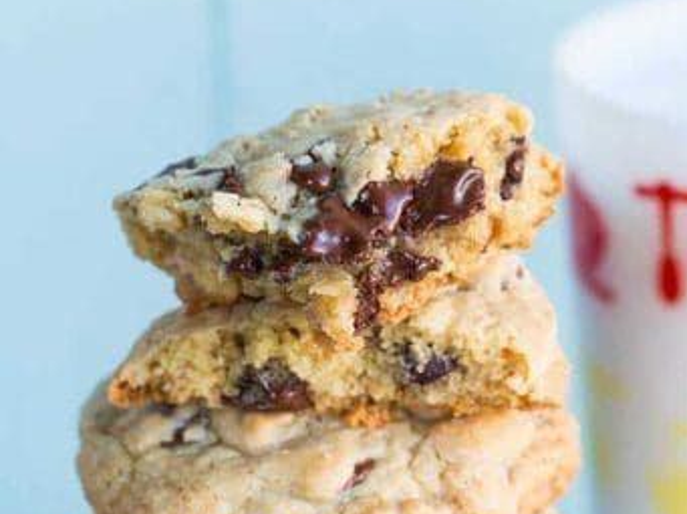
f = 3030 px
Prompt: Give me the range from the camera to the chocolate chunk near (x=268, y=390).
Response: 0.47 meters, roughly.

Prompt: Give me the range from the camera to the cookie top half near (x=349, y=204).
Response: 0.44 meters, roughly.

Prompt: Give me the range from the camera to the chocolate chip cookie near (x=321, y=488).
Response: 0.47 meters, roughly.

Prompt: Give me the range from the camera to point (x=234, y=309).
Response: 0.47 meters, roughly.

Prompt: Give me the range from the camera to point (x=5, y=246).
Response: 0.68 meters, roughly.

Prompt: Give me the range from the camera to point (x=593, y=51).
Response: 0.58 meters, roughly.

